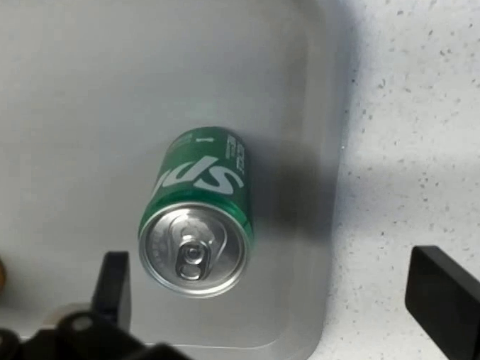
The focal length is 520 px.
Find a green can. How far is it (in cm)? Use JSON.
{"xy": [197, 222], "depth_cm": 22.6}
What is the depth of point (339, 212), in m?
0.35
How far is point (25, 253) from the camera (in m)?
0.40
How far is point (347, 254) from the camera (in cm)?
36.2
